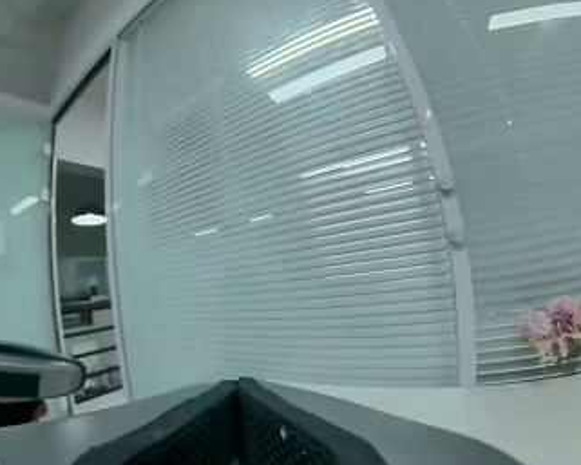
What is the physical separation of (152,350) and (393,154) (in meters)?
0.913

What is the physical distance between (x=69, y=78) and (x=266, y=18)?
1.556m

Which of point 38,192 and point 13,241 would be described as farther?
point 38,192

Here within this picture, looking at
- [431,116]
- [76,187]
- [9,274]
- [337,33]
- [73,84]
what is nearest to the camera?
[431,116]

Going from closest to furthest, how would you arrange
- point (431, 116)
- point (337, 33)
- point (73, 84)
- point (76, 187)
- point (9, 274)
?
1. point (431, 116)
2. point (337, 33)
3. point (9, 274)
4. point (73, 84)
5. point (76, 187)

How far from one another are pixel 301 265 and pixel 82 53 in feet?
6.279

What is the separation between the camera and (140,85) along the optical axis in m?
0.955

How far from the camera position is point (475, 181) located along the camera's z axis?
46.4cm

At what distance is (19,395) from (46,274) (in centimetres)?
179.5

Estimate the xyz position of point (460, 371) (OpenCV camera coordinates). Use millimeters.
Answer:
(317, 243, 439)

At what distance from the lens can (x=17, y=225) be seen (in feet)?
3.764

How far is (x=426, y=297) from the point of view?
491mm

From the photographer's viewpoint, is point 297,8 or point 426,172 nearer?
point 426,172

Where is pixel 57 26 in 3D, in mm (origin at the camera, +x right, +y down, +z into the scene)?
(-1945, -1911, 1535)

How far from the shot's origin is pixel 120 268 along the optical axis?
91.1 cm

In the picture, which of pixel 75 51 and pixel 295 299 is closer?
pixel 295 299

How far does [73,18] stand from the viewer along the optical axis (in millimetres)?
1463

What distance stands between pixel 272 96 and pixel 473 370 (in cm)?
73.6

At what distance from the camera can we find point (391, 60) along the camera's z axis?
54.0cm

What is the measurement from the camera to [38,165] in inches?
52.51

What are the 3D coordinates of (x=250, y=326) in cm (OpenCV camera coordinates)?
(-9.4, 23.4, 64.8)

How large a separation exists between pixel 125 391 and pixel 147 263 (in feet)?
1.859

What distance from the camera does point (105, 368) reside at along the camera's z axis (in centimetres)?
165.2
